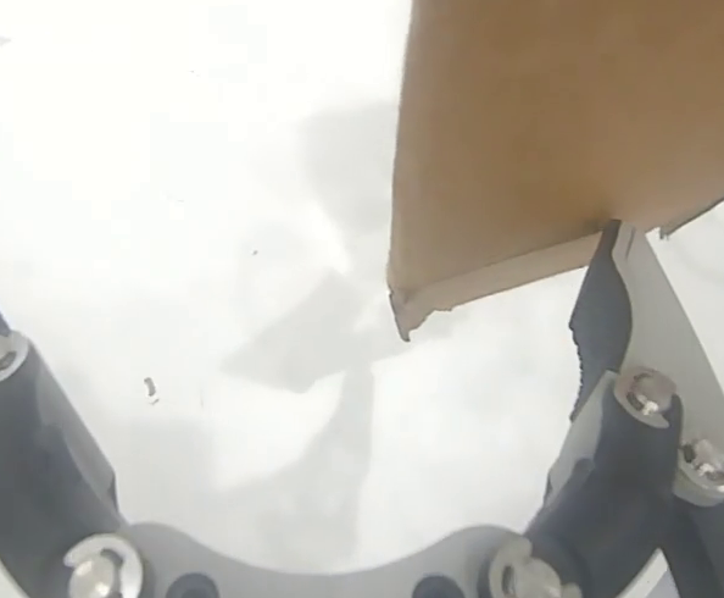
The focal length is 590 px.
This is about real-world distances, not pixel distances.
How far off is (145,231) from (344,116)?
4.85 inches

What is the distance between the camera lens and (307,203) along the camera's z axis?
0.974 feet

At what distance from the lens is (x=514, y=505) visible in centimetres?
27.8

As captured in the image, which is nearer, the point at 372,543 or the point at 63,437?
the point at 63,437

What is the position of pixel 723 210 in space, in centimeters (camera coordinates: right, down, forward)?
(20.9, -5.1, 34.2)

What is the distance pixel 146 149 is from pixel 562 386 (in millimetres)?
239

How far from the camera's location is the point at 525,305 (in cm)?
30.4

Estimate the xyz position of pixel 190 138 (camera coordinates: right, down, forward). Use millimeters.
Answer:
(-90, -84, 294)

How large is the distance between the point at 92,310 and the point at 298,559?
0.460ft

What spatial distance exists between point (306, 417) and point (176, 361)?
0.064m

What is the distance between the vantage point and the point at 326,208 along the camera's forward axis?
298mm

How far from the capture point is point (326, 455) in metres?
0.268

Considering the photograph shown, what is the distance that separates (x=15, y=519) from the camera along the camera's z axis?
0.222 feet

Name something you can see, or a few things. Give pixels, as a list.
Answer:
- carton (663,44)

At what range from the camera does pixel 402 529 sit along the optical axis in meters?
0.267

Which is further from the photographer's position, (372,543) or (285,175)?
(285,175)

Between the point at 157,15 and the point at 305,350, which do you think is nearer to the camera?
the point at 305,350

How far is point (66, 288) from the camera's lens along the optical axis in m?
0.265
